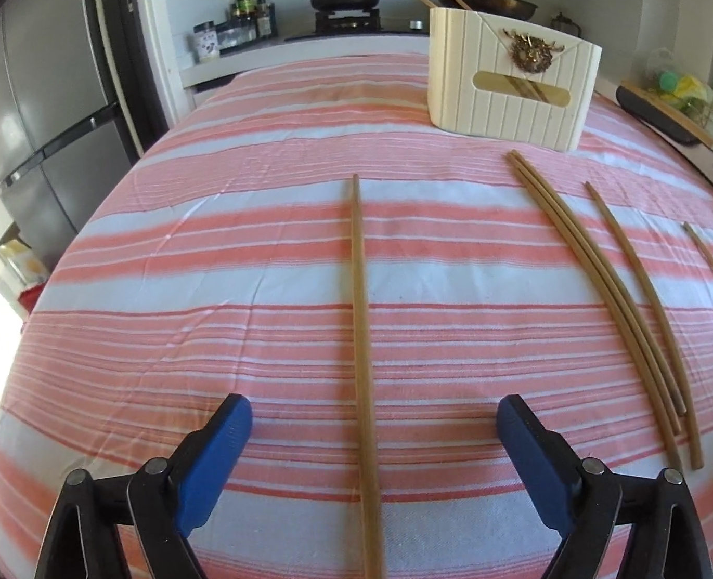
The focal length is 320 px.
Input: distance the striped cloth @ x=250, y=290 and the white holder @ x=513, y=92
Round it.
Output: 27 cm
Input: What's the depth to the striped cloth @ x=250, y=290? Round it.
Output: 15 cm
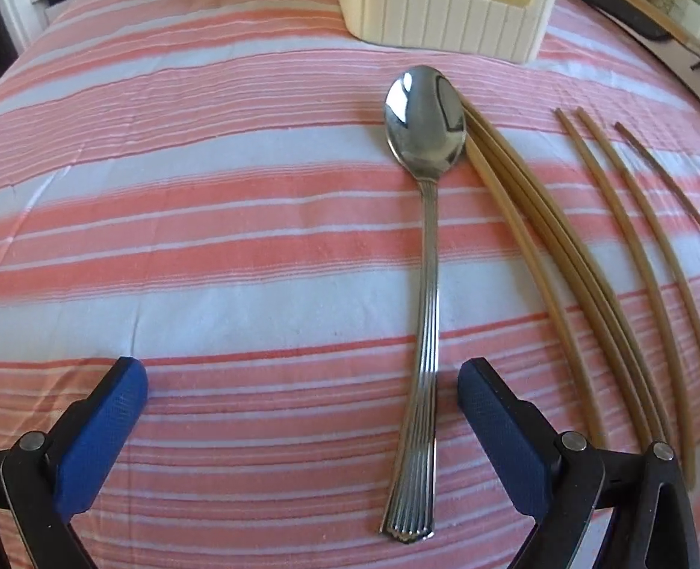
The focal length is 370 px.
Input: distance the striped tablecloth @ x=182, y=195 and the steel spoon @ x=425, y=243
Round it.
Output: 10 cm
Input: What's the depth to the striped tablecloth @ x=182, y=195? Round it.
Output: 14 cm
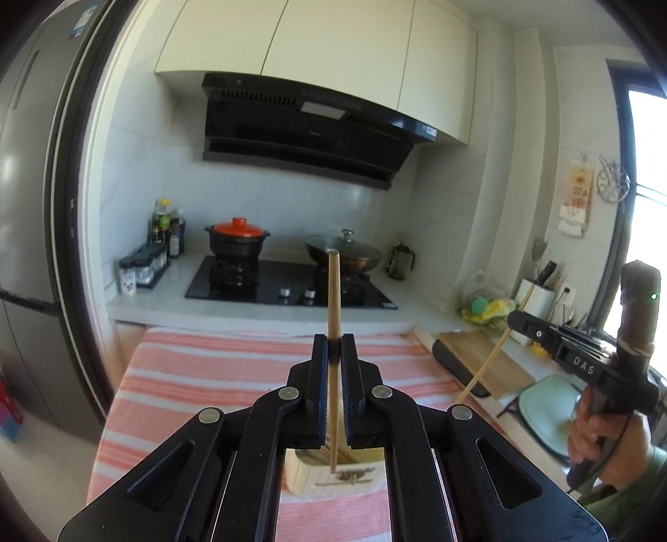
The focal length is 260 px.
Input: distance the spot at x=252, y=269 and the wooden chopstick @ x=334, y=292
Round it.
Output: 85 cm
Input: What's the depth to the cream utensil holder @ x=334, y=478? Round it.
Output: 28 cm
